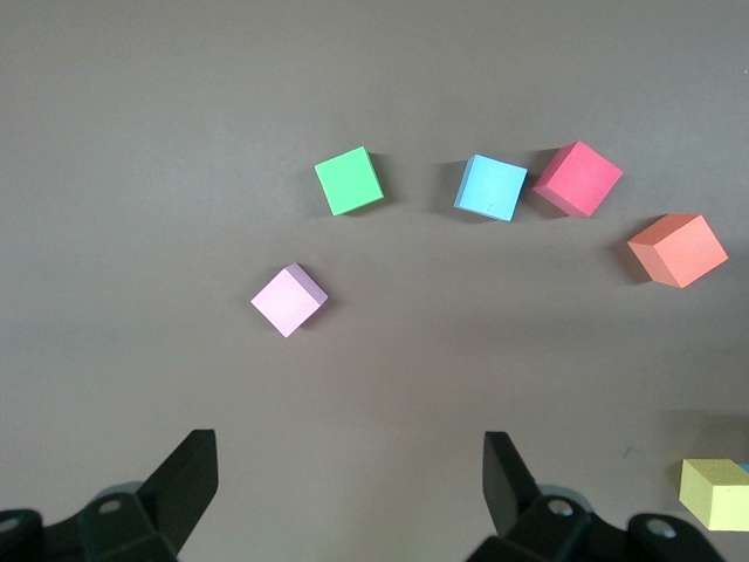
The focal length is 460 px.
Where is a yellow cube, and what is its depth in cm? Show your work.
Pixel: (714, 492)
Edges: (714, 459), (714, 529)
Size in pixels = 529 - 459 = 70 px
Physical size ≈ 8.5 cm
Depth = focal length · physical size / size in pixels = 460 · 8.5 / 70 = 55.9 cm
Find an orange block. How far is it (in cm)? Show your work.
Pixel: (677, 248)
Edges: (659, 221), (697, 278)
Size in pixels = √((697 - 659)² + (278 - 221)²) = 69 px
Physical size ≈ 8.1 cm
Depth = focal length · physical size / size in pixels = 460 · 8.1 / 69 = 54.0 cm
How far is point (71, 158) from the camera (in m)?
0.584
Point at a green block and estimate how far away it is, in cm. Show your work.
Pixel: (346, 176)
Edges: (339, 156), (359, 206)
Size in pixels = √((359 - 339)² + (206 - 156)²) = 54 px
Physical size ≈ 6.0 cm
Depth = focal length · physical size / size in pixels = 460 · 6.0 / 54 = 51.1 cm
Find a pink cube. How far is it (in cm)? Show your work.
Pixel: (578, 178)
Edges: (559, 206), (596, 154)
Size in pixels = √((596 - 559)² + (206 - 154)²) = 64 px
Physical size ≈ 6.8 cm
Depth = focal length · physical size / size in pixels = 460 · 6.8 / 64 = 48.9 cm
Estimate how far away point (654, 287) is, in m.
0.574
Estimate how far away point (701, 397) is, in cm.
59.4
